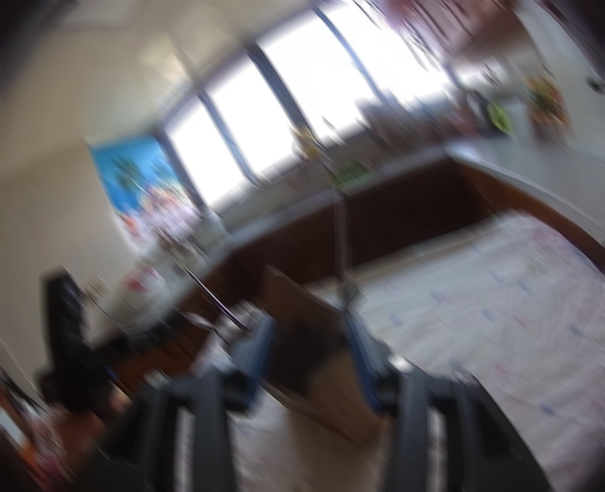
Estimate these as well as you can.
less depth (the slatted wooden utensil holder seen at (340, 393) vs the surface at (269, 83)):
the slatted wooden utensil holder seen at (340, 393)
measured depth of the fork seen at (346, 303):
16 cm
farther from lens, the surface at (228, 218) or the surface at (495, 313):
the surface at (228, 218)
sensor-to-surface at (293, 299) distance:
20 cm
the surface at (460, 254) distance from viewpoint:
35 cm
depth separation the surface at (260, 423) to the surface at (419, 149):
95 cm
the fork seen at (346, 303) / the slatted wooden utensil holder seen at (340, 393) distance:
7 cm
